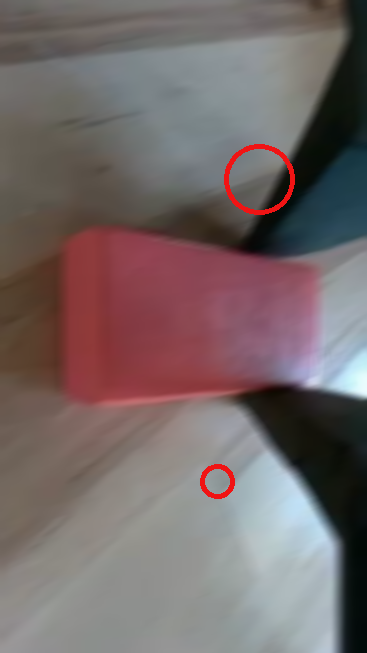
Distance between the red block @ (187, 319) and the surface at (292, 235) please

Roughly 3.4cm.

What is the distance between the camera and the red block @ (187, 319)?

Roughly 7.6cm.

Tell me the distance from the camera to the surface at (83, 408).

Roughly 7.8cm.

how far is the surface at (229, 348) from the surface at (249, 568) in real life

Roughly 6.6cm.

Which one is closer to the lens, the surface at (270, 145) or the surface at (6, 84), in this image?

The surface at (6, 84).

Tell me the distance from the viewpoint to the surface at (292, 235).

Roughly 9.2cm.

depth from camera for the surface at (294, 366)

Roughly 9.5cm.

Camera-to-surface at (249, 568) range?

Roughly 10.5cm.

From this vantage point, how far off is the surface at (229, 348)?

Roughly 8.2cm.

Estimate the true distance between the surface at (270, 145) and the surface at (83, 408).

Roughly 8.3cm.

